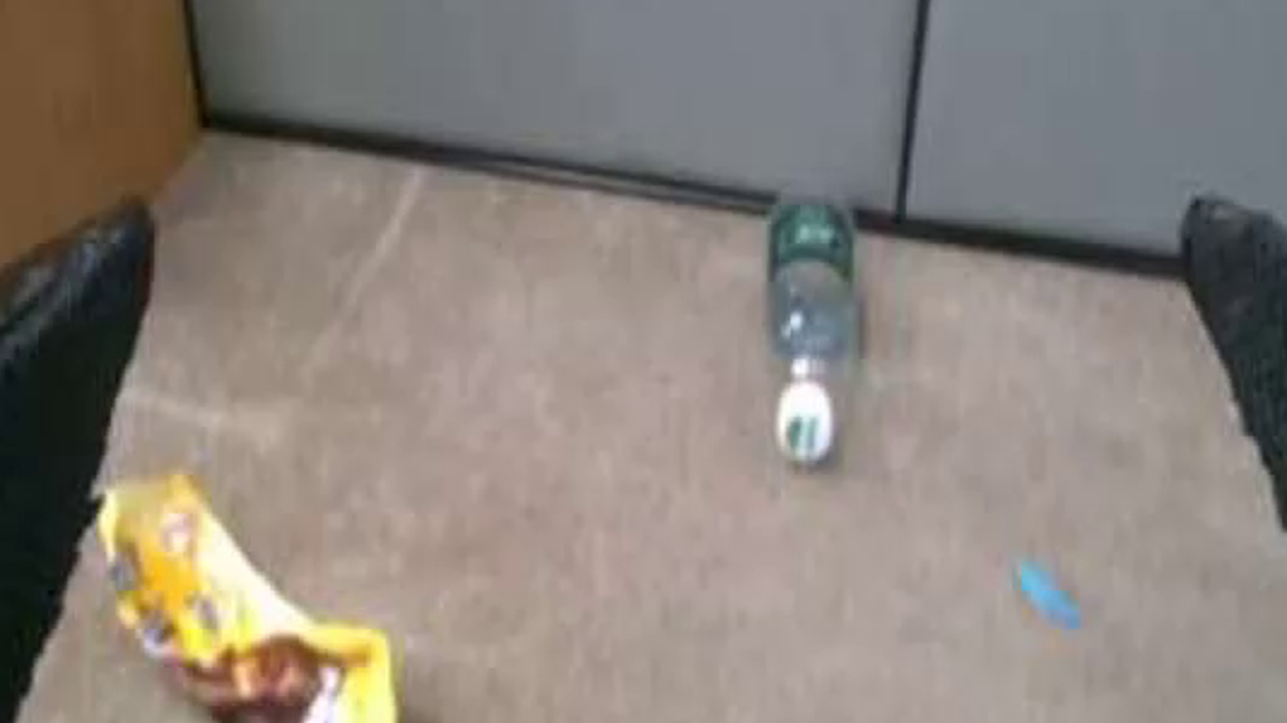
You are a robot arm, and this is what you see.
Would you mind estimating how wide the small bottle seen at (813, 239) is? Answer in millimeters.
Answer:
Something like 54 millimeters.
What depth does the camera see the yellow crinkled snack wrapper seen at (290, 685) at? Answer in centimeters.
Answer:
54.8 centimeters.
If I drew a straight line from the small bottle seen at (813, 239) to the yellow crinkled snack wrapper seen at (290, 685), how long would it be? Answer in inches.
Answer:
That's roughly 14.9 inches.
